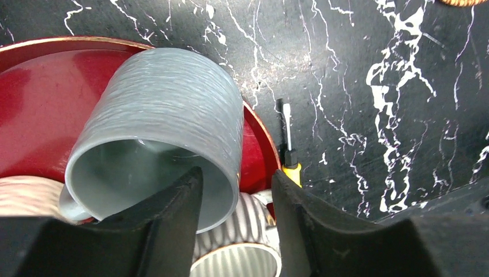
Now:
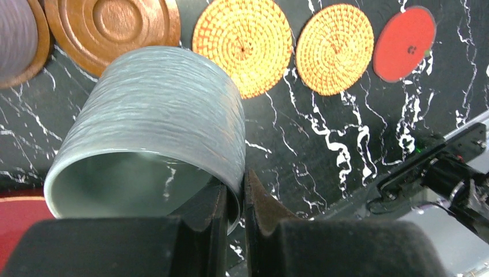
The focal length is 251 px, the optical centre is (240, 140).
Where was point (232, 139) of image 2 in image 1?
moved
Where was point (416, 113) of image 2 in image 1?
out of view
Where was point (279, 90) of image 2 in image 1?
out of view
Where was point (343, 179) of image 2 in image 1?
[482, 159]
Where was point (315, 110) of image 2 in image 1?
out of view
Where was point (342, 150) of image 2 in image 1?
out of view
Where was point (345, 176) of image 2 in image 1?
[486, 154]
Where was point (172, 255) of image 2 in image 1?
on the gripper
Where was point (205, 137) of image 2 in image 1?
moved
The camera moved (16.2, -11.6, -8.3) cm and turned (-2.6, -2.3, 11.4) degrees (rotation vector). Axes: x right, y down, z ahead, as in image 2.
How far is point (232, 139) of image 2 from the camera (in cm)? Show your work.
Same point in image 1: it moved, so can't triangulate
Estimated depth ~ 12.6 cm
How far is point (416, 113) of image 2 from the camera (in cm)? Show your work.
Same point in image 1: out of view, so can't triangulate
Estimated depth ~ 36.5 cm
